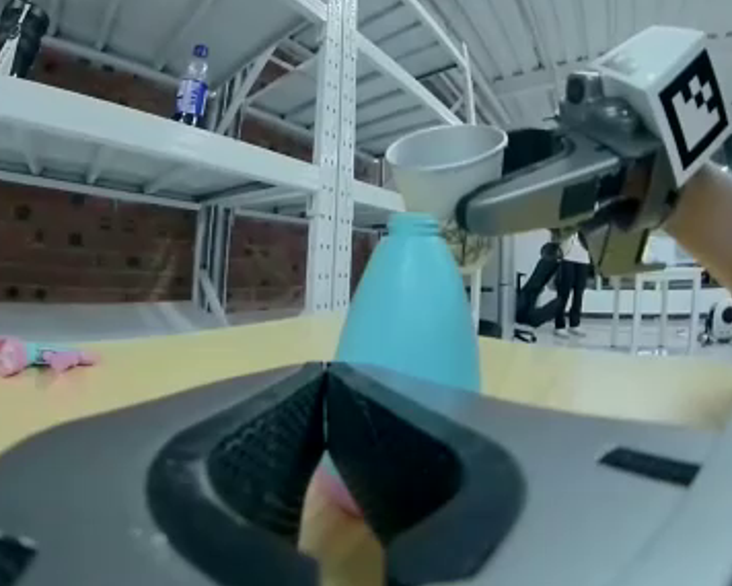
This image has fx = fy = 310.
Tell me the distance from the camera to the surface at [262, 218]. Measure in centimetres.
121.3
Give the depth of the container located at [408, 301] relative to the camera. Measure in centimetres. Write "n/a" for anything that's not in the picture.
13.6
Of the surface at [342, 262] and the cup, which lies nearer to the camera? Write "n/a" for anything that's not in the picture.
cup
